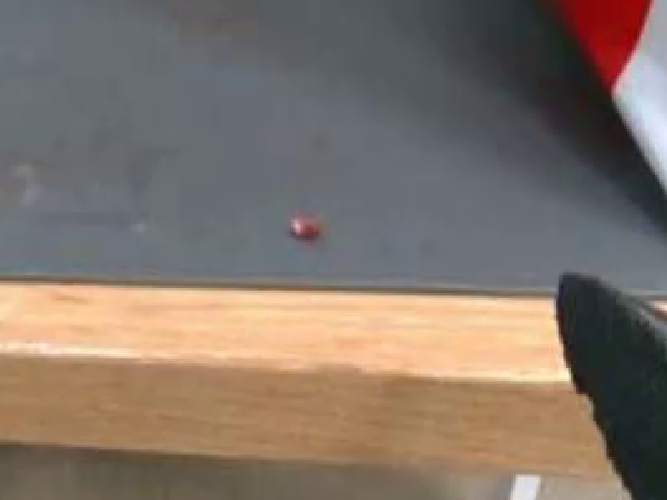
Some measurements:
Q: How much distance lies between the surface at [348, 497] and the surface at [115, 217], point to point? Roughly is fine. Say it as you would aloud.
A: One hundred two centimetres
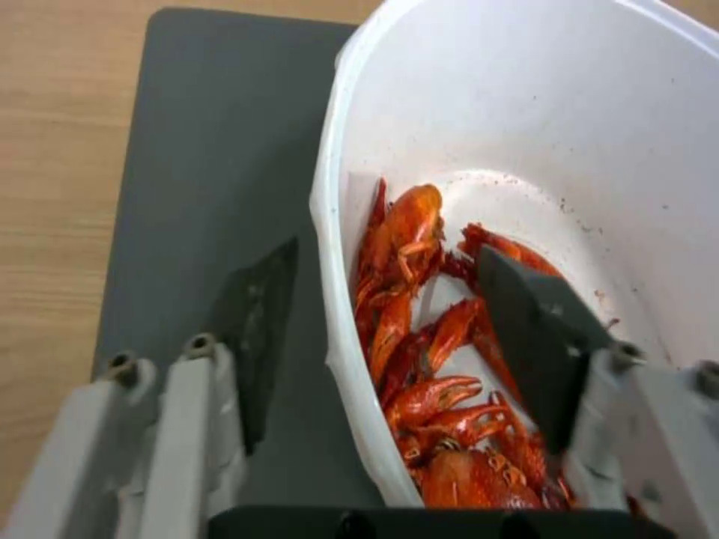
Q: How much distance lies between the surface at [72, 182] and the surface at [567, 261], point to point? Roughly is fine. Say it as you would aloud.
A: Twenty-nine centimetres
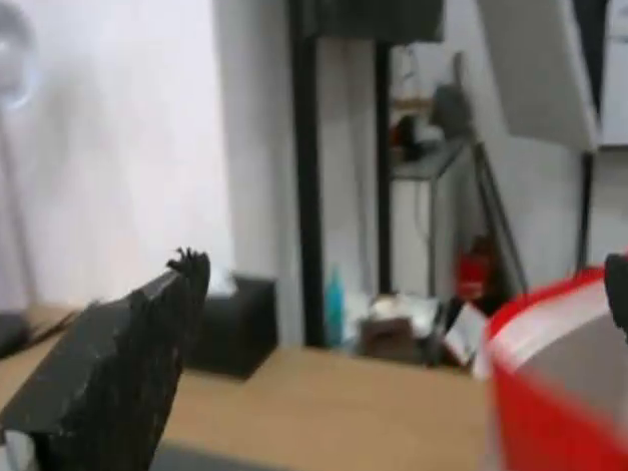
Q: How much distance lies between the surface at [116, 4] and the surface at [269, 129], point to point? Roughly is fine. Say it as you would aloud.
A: Thirty-one centimetres
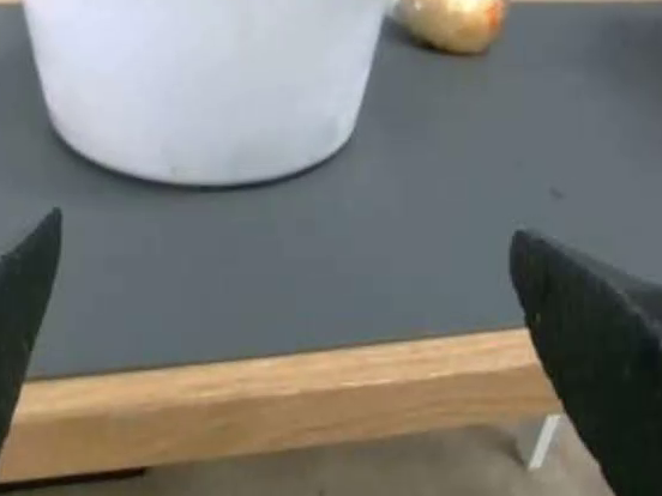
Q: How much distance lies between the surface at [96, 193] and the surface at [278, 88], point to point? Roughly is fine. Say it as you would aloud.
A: Ten centimetres
